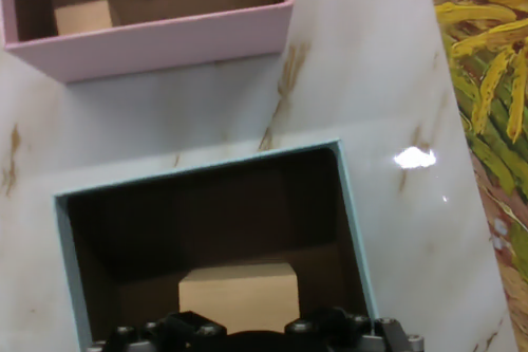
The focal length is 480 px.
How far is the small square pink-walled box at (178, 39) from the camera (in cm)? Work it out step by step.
True span ≈ 15.0 cm
Opposite edges: (2, 39), (285, 39)
Span in pixels = 285 − 2 = 283 px
Depth = focal length × true span ÷ span in pixels = 480 × 15.0 ÷ 283 = 25.4 cm
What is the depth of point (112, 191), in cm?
29.4
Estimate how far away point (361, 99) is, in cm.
30.7
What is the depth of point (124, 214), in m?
0.297
